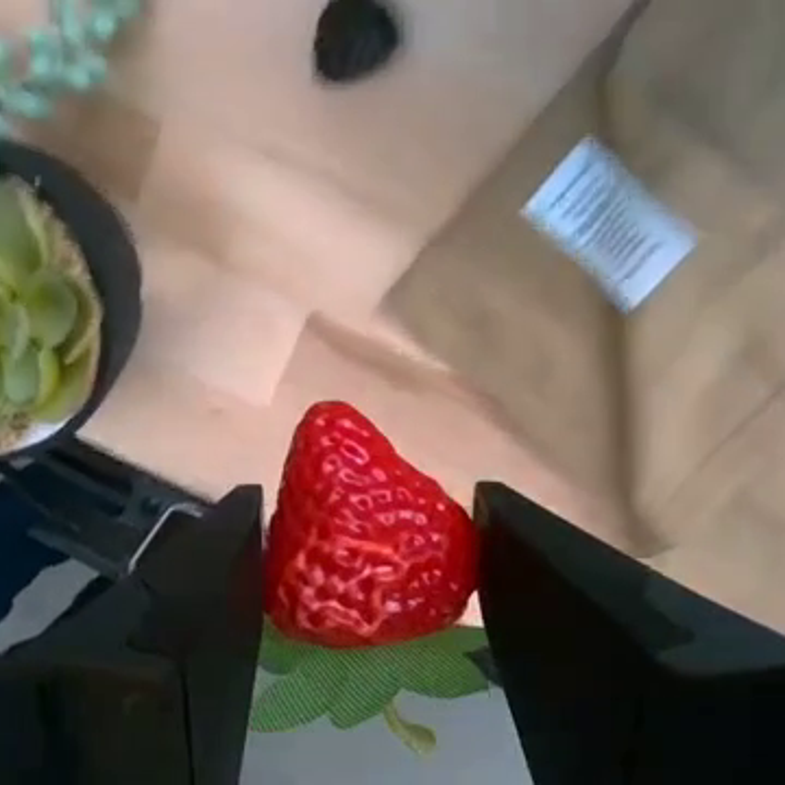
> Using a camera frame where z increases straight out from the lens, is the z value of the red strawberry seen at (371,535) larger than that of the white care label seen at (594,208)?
no
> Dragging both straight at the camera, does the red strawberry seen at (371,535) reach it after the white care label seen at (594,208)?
no
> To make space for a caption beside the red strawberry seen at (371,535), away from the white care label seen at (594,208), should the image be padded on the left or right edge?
left
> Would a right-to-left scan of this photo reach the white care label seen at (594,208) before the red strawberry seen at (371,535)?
yes
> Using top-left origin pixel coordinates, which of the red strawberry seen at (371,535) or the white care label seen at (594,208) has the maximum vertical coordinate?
the red strawberry
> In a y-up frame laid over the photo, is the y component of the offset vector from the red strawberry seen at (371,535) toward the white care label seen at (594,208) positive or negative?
positive
